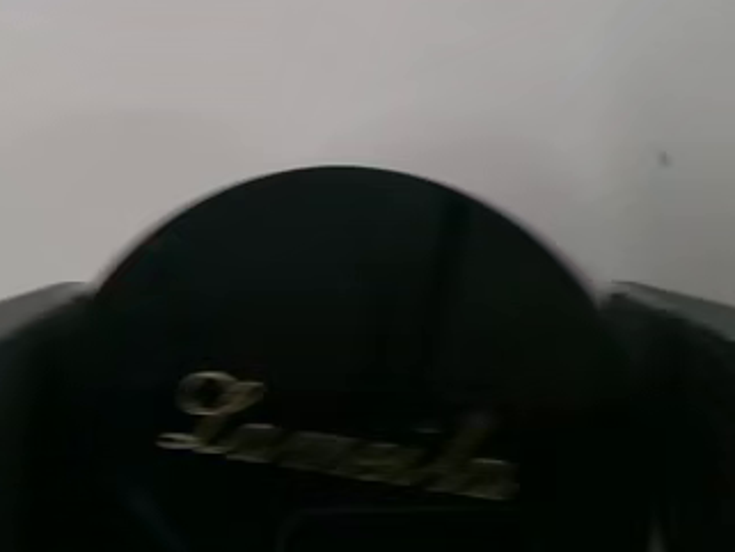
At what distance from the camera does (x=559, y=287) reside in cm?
8.0

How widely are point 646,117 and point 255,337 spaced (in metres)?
0.072

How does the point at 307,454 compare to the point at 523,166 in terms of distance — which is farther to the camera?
the point at 523,166

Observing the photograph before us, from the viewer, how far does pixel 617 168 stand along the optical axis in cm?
12.1

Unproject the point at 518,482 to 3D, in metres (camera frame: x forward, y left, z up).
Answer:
(0.075, -0.012, -0.016)

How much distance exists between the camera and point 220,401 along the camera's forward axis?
0.074 meters

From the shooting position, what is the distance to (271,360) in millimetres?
76

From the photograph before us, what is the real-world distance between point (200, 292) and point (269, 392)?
11 millimetres

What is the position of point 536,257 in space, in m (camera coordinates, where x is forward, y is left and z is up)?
(0.081, -0.015, 0.002)

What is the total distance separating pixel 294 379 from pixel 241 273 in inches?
0.41

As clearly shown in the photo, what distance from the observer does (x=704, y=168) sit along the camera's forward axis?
0.398 feet

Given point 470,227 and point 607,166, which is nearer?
point 470,227

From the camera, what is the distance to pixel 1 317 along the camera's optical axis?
7.8 cm

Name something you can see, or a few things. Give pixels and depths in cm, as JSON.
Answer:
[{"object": "black compact", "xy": [346, 452], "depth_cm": 7.4}]

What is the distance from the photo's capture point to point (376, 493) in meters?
0.073

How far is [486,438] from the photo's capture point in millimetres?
75
